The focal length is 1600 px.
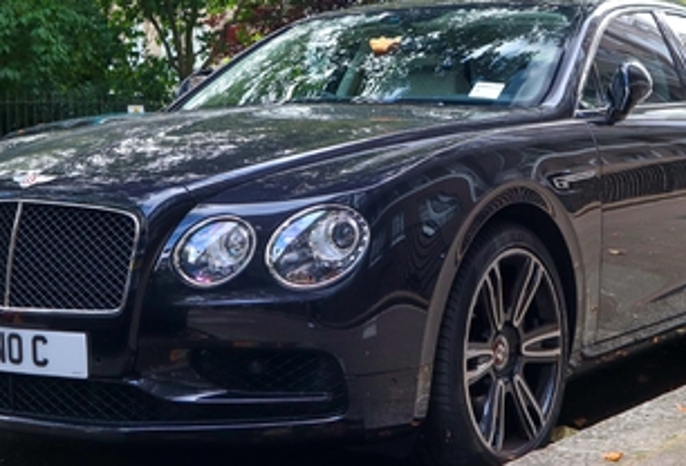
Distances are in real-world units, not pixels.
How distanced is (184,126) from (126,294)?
1072 millimetres

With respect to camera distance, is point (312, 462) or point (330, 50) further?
point (330, 50)

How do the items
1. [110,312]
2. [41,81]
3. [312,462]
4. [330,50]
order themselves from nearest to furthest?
[110,312] → [312,462] → [330,50] → [41,81]

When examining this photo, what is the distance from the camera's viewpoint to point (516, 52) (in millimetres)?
6070

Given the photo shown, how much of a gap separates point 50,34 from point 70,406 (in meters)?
14.3

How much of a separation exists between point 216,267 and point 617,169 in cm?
188

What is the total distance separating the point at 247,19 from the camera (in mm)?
21418

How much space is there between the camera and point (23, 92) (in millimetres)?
18760

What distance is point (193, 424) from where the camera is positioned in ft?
15.3

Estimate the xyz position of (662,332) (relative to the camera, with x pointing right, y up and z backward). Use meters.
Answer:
(1.24, -0.39, -6.25)

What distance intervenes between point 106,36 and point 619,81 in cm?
1453

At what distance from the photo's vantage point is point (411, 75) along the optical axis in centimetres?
606

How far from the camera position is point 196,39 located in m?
21.0

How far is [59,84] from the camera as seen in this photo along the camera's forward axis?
19.2 m

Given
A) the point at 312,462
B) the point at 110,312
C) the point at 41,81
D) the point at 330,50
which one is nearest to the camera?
the point at 110,312

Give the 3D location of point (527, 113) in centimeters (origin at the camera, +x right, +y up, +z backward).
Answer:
(65, 42, -562)

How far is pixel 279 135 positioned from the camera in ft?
17.1

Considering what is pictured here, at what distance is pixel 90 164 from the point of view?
501 centimetres

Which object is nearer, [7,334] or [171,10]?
[7,334]

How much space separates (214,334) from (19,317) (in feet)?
2.13

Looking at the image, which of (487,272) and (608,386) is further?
(608,386)

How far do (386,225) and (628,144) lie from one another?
1639 millimetres

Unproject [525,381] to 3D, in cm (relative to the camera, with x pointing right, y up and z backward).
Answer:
(61, -49, -535)
